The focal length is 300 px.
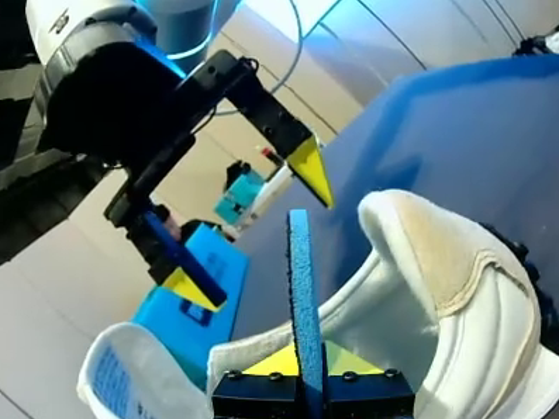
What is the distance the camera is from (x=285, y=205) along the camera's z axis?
793 mm

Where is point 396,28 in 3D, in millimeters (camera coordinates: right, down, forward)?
(747, -1252, 1643)

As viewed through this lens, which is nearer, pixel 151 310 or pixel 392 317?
pixel 392 317

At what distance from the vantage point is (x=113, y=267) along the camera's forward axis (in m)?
2.19

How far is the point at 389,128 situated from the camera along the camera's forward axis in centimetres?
54.5

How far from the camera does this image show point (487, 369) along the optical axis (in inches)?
2.53

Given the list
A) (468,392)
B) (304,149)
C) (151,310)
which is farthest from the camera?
(151,310)

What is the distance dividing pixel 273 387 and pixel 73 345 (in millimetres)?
2097

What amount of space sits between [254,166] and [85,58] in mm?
2261

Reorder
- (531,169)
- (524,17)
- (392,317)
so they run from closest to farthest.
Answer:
(392,317) < (531,169) < (524,17)

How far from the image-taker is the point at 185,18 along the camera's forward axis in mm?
256

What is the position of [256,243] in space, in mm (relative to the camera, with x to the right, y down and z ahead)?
(-57, 86, 742)

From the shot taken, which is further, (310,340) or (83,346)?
(83,346)

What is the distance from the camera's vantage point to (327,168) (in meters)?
0.70

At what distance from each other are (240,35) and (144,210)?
6.943ft

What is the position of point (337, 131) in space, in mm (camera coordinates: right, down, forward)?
(411, -574, 2096)

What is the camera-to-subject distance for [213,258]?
59.9 centimetres

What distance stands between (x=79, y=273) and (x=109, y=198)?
76.4 centimetres

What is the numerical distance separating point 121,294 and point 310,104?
2.05m

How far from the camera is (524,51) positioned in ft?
4.41

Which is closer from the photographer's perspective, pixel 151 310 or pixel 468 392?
pixel 468 392

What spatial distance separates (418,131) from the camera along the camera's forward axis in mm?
417

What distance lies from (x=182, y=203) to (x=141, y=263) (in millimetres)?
663
